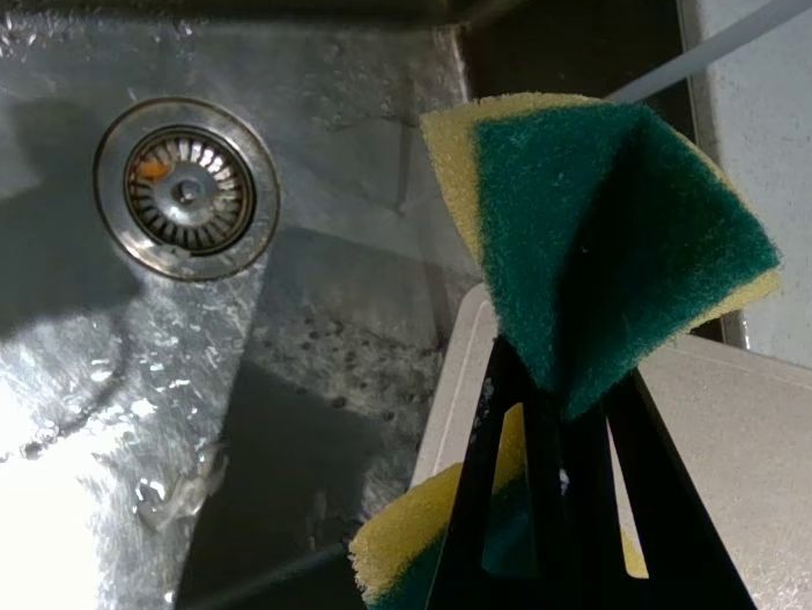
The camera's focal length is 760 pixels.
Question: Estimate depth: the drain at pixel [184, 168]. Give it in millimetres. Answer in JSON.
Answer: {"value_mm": 501}

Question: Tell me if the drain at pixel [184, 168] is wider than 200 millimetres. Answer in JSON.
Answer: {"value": false}

